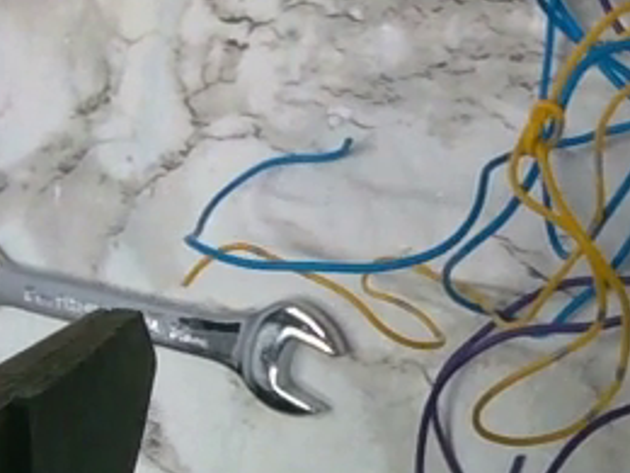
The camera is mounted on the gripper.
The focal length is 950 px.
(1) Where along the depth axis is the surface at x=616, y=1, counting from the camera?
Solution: 20.0 centimetres
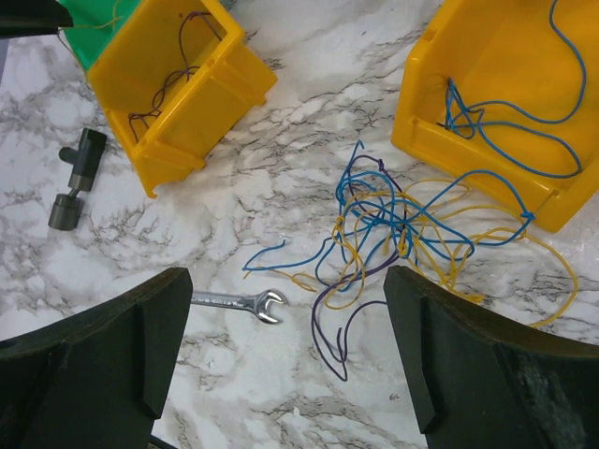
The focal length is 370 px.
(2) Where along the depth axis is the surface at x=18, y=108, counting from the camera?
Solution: 56.7 centimetres
